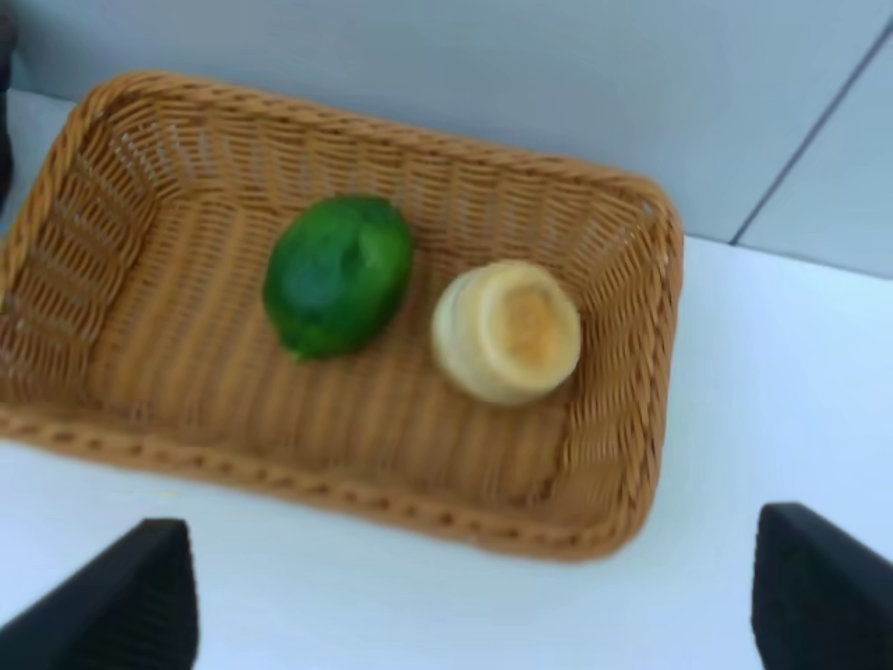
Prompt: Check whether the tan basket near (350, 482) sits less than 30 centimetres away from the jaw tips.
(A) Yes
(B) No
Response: A

